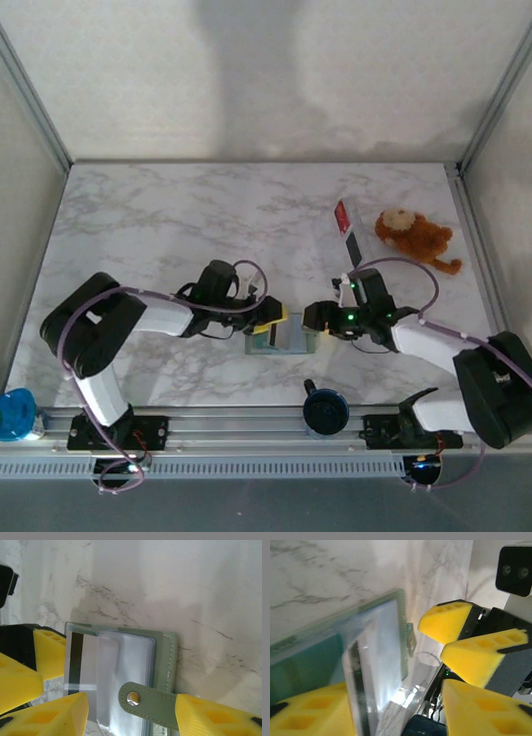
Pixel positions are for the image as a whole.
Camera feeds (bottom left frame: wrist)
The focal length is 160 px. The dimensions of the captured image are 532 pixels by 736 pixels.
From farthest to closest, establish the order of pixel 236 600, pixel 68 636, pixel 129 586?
pixel 68 636 → pixel 129 586 → pixel 236 600

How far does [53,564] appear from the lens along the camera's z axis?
233 millimetres

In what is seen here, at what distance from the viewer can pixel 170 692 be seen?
4.22 inches

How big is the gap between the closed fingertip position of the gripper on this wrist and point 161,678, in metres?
0.033

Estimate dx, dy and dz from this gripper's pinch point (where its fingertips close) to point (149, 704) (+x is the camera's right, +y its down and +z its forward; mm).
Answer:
(12, 8, 14)

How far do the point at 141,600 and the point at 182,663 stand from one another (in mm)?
57

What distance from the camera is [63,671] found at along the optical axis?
16.3cm

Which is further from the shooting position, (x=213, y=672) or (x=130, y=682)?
(x=130, y=682)

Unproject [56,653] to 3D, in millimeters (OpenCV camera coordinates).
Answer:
(-74, 14, 160)

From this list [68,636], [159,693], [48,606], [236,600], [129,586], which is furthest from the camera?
[48,606]

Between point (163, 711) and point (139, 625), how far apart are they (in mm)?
65

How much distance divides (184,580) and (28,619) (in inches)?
13.61

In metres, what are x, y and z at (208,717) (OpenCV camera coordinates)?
(0.034, 0.034, 0.070)

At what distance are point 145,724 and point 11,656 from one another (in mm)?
147

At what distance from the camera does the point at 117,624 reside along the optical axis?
0.147 m

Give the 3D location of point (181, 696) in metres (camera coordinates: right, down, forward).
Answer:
(0.027, 0.030, 0.085)

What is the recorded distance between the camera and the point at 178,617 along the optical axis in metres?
0.105

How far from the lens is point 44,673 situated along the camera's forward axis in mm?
168

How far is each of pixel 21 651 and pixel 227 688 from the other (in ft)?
0.627

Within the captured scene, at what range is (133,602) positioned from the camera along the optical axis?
0.132 m

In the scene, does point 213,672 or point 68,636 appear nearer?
point 213,672

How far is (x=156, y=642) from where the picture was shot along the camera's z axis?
11.7cm

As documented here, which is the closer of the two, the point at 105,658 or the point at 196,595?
the point at 196,595

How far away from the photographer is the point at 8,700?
9.6 cm

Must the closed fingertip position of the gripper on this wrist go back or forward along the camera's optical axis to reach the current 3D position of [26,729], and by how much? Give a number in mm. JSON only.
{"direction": "back", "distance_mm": 35}

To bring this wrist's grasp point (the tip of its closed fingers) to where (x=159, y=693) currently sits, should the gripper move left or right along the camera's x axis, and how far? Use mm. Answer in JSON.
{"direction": "right", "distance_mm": 18}
